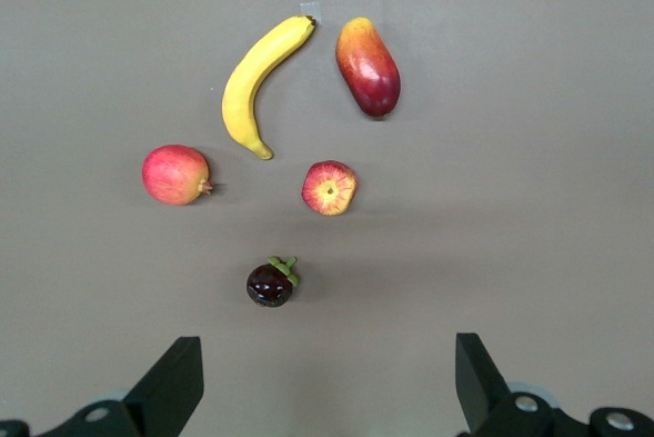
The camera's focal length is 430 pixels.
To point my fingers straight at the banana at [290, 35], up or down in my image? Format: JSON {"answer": "up"}
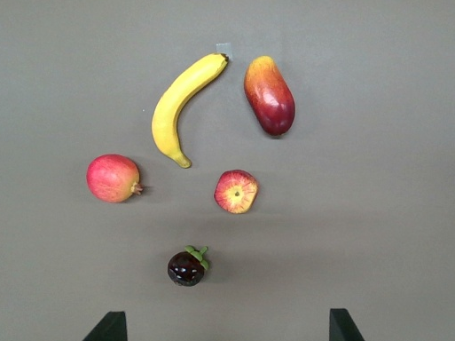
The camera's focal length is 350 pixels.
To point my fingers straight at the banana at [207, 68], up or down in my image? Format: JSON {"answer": "up"}
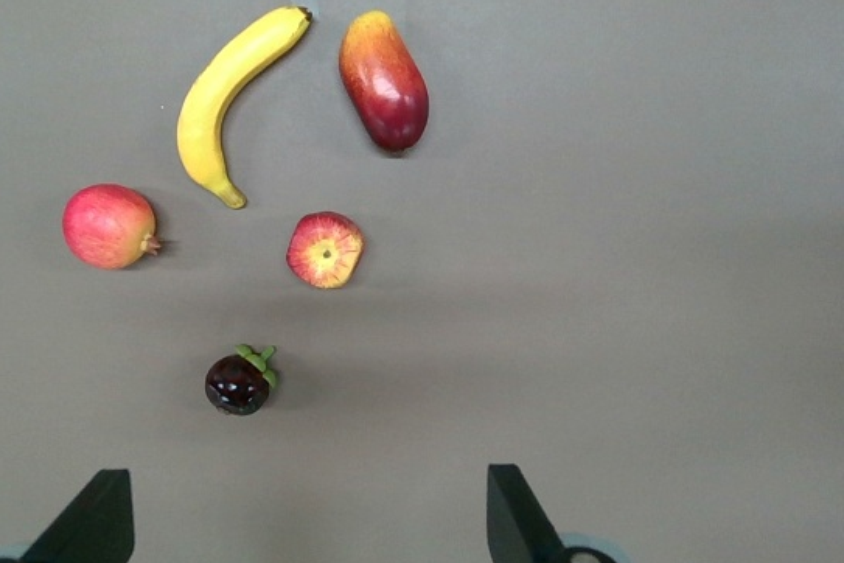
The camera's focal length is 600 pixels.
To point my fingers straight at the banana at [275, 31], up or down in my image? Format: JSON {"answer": "up"}
